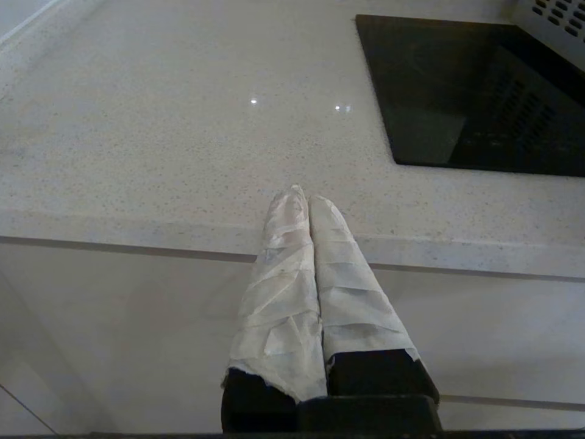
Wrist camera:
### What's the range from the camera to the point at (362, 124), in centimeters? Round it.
47 centimeters.

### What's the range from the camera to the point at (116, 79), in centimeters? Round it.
51 centimeters.

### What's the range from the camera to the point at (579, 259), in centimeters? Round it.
37 centimeters.

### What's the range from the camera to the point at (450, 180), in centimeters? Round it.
41 centimeters.

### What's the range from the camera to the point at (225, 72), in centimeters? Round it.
54 centimeters.

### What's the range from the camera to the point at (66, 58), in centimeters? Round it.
54 centimeters.

